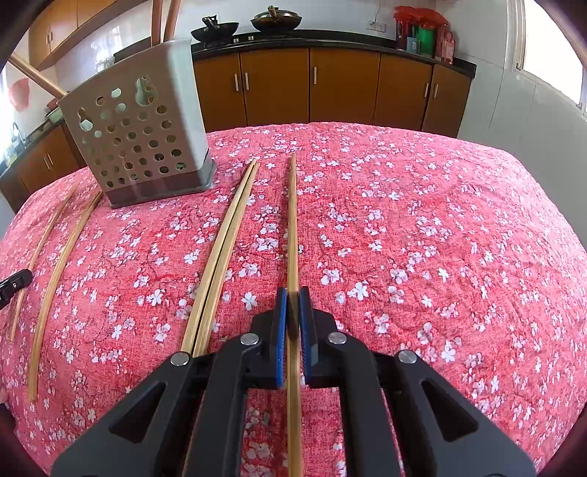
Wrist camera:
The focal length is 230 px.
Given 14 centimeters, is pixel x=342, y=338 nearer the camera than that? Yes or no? Yes
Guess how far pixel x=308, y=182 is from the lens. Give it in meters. 0.205 meters
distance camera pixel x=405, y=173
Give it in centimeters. 22.1 centimeters
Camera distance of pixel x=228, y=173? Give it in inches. 8.7 inches
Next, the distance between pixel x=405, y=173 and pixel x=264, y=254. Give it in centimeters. 17.9 centimeters
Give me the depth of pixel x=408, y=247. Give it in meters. 0.153 meters
